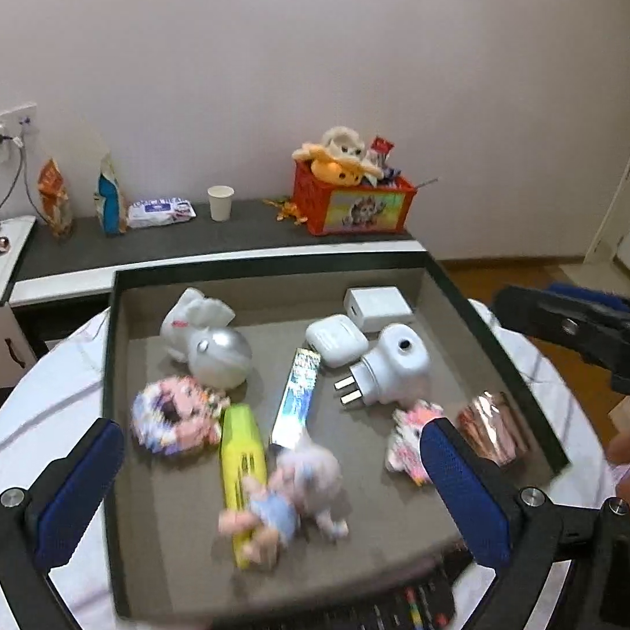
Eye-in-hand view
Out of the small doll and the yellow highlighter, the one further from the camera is the yellow highlighter.
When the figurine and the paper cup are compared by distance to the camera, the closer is the figurine.
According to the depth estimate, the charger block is 30 cm from the camera.
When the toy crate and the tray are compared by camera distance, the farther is the toy crate.
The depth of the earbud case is 27 cm.
